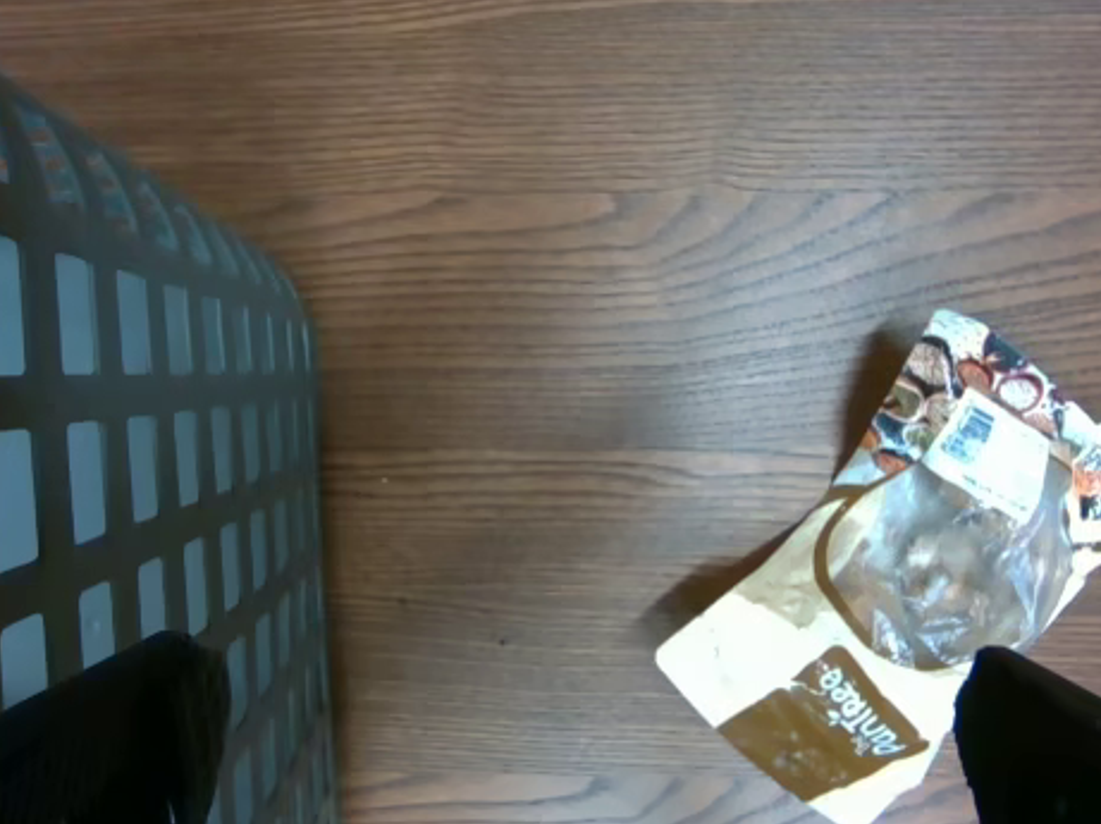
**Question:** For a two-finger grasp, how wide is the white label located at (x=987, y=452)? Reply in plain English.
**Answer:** Something like 4.8 cm.

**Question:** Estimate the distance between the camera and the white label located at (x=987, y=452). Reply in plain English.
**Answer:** It's 31.9 cm away.

